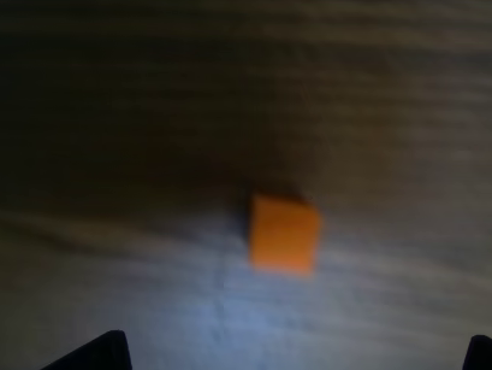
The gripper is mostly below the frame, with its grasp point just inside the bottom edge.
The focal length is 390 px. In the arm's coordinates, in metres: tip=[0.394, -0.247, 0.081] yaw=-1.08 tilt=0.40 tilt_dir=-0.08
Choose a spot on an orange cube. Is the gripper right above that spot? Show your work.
Orange cube: pixel (283, 234)
Going straight down, the gripper lands at: (263, 265)
Gap right in the picture ≈ 0.006 m
Gap up in the picture ≈ 0.020 m
Picture right, in the arm's axes = (cos(yaw), sin(yaw)) = (cos(-1.08), sin(-1.08)) = (0.471, -0.882)
Picture up, in the arm's axes = (-sin(yaw), cos(yaw)) = (0.882, 0.471)
Move = gap right × picture right + gap up × picture up = 0.006 × (0.471, -0.882) + 0.020 × (0.882, 0.471) = (0.020, 0.004) m
Target = tip + move = (0.394, -0.247) + (0.020, 0.004) = (0.414, -0.243) m
Distance to move = √(0.020² + 0.004²) = 0.02040 m
Lined up (within 0.02 m)? 0.02040 ≥ 0.02, so no
